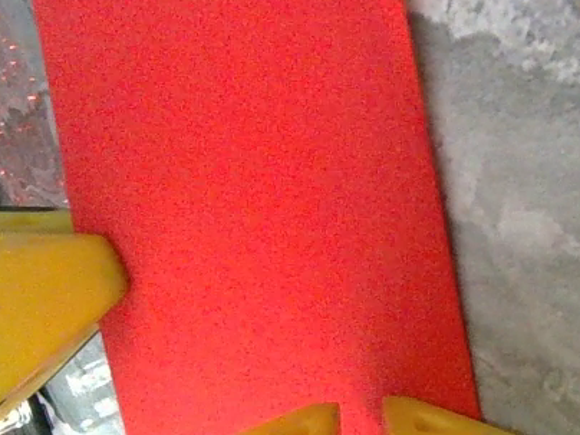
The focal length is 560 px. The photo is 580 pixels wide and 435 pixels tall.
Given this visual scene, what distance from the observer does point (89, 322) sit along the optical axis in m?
0.131

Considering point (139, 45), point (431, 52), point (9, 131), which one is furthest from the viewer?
point (9, 131)

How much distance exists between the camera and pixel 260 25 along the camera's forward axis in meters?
0.086

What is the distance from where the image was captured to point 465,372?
78mm

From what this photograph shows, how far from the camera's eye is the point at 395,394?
0.089 metres

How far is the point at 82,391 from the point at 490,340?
32.1cm

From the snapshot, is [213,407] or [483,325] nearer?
[483,325]

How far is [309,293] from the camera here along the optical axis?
0.096 metres

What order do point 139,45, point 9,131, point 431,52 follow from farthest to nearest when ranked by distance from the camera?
point 9,131 → point 139,45 → point 431,52

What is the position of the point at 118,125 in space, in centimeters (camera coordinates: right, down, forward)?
(-3.5, -1.9, 12.0)

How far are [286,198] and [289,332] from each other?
0.084 feet

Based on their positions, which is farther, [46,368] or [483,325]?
[46,368]

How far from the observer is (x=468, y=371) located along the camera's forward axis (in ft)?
0.254

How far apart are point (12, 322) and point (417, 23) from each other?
10.2 centimetres

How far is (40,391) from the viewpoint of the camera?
50.3 centimetres

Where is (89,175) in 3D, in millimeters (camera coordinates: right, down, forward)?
(-45, -9, 133)

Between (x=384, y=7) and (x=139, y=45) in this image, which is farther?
(x=139, y=45)

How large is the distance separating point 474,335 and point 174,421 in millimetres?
88

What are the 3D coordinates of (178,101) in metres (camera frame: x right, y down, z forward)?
(-0.020, -0.021, 0.105)

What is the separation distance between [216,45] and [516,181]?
5.5 centimetres

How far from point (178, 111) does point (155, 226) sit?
2.8cm

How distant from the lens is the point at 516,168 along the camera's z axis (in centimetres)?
6.2

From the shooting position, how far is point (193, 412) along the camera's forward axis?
0.432 ft
